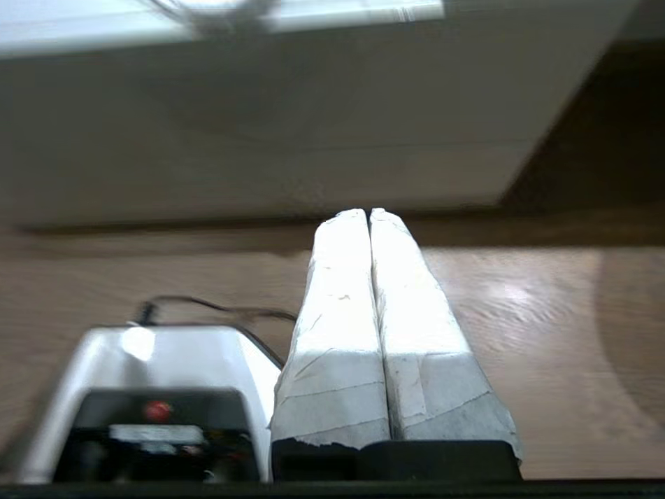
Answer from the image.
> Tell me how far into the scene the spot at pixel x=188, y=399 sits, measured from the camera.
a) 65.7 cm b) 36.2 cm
a)
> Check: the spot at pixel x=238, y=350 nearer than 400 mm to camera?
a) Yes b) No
b)
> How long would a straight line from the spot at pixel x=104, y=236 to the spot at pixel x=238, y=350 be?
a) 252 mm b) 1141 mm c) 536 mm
c)
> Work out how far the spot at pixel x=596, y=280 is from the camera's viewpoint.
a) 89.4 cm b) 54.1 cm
a)
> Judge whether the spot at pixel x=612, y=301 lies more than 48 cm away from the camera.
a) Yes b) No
a)
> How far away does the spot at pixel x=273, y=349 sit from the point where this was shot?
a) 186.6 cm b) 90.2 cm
b)
